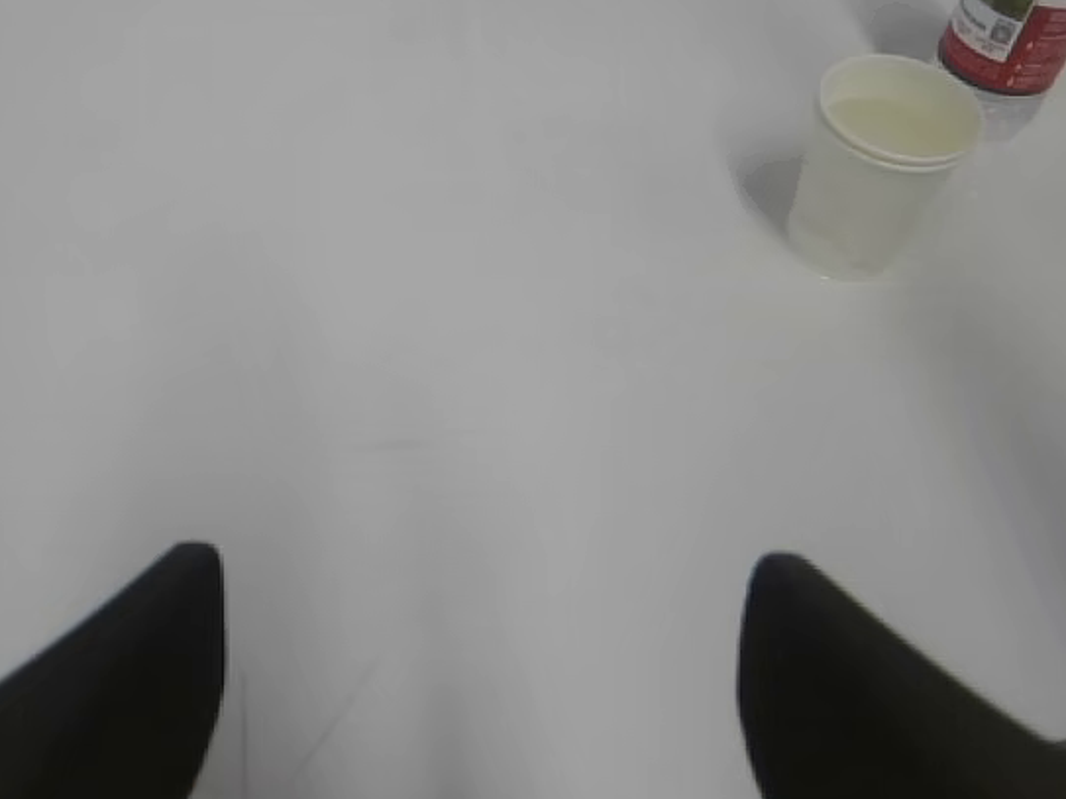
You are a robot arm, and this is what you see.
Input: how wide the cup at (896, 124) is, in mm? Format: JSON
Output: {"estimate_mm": 60}
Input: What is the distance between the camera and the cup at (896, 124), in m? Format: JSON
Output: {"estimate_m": 0.418}
